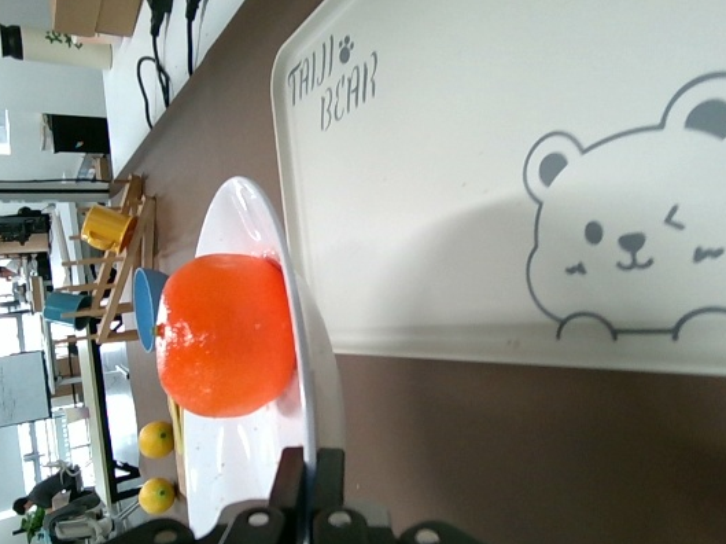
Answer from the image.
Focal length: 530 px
<question>What's the distance from my viewpoint to the tray located at (485, 162) (inches)?</question>
<answer>I'd estimate 11.6 inches.</answer>
<question>What is the distance between the camera and pixel (352, 360) (inches)?</question>
<answer>Maybe 16.7 inches.</answer>
<question>Which sits in front relative to the camera, pixel (452, 412) or the orange located at (224, 334)?</question>
<answer>the orange located at (224, 334)</answer>
<question>how far away is pixel (427, 504) from the camera in this shot
I need it in inches.</question>
<answer>It's 14.1 inches away.</answer>
<question>pixel (673, 285) further than 20 inches from cam
Answer yes or no.</question>
<answer>no</answer>
